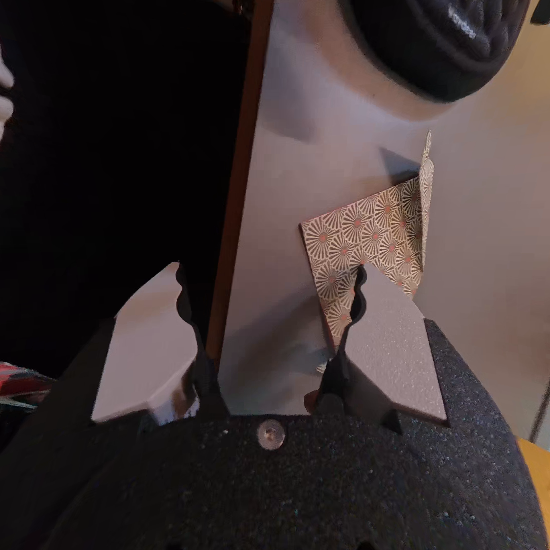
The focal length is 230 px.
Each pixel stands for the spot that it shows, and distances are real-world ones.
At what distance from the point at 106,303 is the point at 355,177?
17.8 centimetres

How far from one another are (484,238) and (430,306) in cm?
8.2

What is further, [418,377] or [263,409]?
[263,409]

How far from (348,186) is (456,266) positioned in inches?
5.17

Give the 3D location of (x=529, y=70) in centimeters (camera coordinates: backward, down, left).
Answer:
(-17.8, -15.8, -19.7)

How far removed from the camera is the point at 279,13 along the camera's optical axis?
0.307 feet

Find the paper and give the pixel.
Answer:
(372,238)

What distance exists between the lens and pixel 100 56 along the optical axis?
0.361 feet

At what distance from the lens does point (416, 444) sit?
0.05m

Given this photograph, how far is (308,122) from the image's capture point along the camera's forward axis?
0.11m

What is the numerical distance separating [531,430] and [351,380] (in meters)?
0.57

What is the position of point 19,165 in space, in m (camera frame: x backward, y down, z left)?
(-0.105, -0.050, 0.117)

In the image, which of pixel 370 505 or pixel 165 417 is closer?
pixel 370 505

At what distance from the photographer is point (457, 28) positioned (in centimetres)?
11.2

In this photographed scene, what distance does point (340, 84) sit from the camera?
4.39 inches

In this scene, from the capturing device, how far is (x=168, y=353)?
71 mm

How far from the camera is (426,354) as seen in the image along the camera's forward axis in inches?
2.87

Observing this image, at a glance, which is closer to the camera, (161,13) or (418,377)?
(418,377)
